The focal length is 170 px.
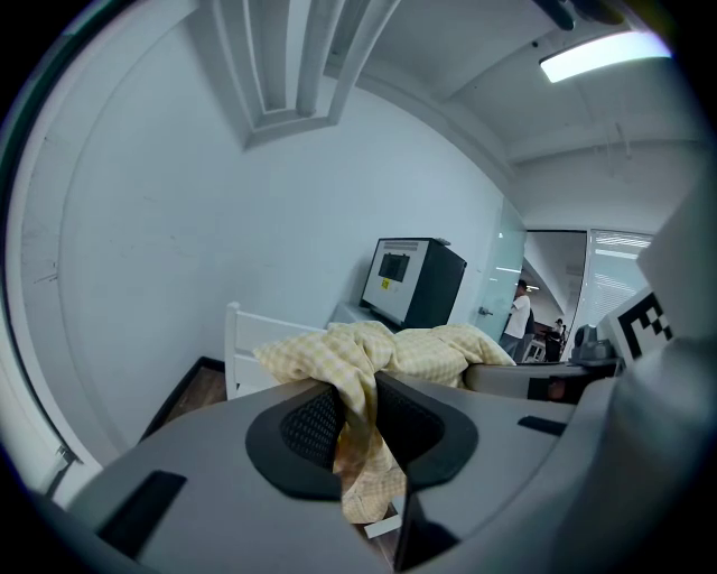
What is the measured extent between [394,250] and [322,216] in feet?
1.78

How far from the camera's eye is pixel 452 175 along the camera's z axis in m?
1.32

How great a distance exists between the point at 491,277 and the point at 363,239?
1.64m

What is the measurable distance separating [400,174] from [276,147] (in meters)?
0.94

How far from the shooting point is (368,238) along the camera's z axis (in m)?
1.19

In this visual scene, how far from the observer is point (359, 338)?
10.8 centimetres

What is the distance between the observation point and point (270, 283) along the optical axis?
104.2cm

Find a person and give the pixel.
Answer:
[521,315]

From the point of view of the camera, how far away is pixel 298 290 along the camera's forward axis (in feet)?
3.63

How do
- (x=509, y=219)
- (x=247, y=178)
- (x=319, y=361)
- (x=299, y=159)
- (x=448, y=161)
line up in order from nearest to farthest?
(x=319, y=361) → (x=247, y=178) → (x=299, y=159) → (x=448, y=161) → (x=509, y=219)

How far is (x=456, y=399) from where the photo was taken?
0.215 ft

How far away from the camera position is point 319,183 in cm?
101.7

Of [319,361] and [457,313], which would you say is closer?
[319,361]

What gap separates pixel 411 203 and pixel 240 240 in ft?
4.20

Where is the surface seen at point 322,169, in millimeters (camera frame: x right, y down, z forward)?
(-240, -815, 1003)

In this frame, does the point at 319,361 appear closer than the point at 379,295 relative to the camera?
Yes

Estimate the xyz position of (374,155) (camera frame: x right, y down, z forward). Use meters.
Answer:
(0.132, -1.015, 1.082)

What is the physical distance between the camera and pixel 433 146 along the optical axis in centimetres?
121.0
